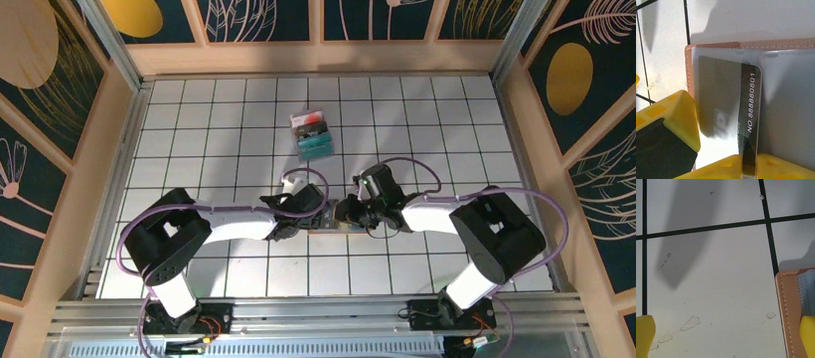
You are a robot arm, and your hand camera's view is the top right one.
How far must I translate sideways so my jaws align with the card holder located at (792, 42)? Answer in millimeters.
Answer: right: 18 millimeters
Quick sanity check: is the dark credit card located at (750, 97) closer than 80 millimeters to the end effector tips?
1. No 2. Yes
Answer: 2
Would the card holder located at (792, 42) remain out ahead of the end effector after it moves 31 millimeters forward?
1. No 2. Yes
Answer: 1
